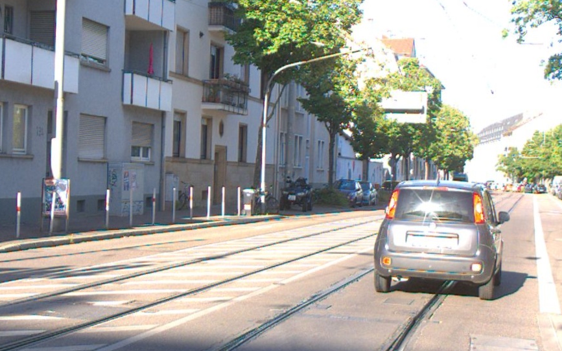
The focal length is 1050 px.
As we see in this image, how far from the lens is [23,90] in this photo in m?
27.7

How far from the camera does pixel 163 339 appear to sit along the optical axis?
31.2 feet

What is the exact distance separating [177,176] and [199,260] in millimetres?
20882

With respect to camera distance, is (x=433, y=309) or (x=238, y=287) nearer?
(x=433, y=309)

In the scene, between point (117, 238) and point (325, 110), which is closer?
point (117, 238)

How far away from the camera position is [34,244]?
72.9 ft

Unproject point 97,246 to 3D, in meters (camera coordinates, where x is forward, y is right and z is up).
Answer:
(21.97, -3.88, -1.43)

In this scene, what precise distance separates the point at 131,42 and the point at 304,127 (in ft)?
83.1

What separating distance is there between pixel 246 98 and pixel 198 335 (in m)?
40.1

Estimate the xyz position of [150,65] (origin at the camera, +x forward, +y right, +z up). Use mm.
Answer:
(38393, -4811, 3887)

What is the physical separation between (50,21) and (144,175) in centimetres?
680

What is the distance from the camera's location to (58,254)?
19802 mm

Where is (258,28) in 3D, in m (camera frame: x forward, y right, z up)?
(41.91, -0.91, 5.64)

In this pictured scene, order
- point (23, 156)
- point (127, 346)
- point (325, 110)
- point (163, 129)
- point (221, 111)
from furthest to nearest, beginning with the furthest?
point (325, 110)
point (221, 111)
point (163, 129)
point (23, 156)
point (127, 346)

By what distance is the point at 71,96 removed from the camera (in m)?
30.7

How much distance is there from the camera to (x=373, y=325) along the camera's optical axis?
11012mm

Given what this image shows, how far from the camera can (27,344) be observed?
8991 mm

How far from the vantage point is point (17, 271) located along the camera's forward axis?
15807 mm

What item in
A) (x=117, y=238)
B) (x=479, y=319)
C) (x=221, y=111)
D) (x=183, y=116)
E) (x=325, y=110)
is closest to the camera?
(x=479, y=319)

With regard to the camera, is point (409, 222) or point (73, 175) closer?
point (409, 222)

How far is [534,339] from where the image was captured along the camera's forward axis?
10812mm

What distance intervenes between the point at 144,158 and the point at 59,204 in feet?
38.8

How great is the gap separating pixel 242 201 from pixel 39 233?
19186mm
